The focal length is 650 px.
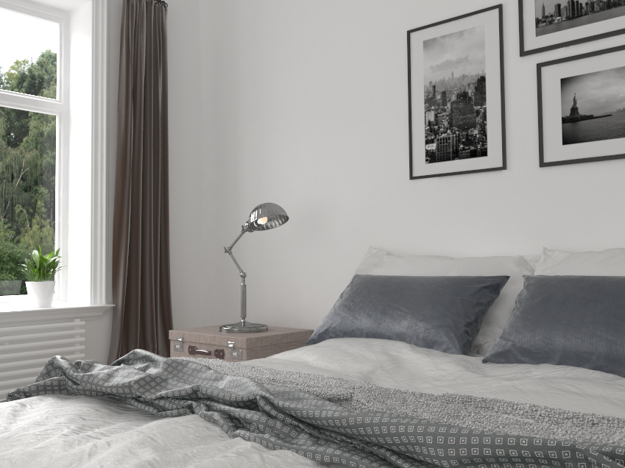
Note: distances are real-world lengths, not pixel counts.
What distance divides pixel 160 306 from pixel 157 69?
1574 millimetres

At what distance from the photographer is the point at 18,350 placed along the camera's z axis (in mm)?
3697

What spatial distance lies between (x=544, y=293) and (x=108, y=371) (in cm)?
157

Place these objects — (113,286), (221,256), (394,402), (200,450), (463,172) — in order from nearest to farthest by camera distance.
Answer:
(200,450) < (394,402) < (463,172) < (113,286) < (221,256)

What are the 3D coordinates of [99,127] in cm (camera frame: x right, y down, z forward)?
(-135, -67, 413)

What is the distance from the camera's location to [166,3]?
4448mm

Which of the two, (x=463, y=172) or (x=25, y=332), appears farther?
(x=25, y=332)

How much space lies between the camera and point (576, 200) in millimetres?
2907

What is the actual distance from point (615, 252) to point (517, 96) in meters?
0.93

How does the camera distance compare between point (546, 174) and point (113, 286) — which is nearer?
point (546, 174)

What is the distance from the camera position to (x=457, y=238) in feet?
10.8

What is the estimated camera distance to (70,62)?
14.2 feet

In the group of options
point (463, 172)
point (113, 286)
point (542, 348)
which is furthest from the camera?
point (113, 286)

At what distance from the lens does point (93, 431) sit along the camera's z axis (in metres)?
1.65

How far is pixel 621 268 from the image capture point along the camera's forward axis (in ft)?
8.14

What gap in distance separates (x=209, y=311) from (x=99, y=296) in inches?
31.6

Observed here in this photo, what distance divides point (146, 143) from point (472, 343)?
101 inches

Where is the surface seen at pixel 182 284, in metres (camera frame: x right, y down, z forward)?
(-0.90, 0.35, 4.56)

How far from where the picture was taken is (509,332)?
2.39 metres

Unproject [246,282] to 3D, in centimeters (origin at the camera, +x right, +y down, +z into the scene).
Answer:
(-43, 32, 434)

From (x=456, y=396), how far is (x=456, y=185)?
178cm

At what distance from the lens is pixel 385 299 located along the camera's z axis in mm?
2853

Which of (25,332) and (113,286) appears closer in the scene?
(25,332)
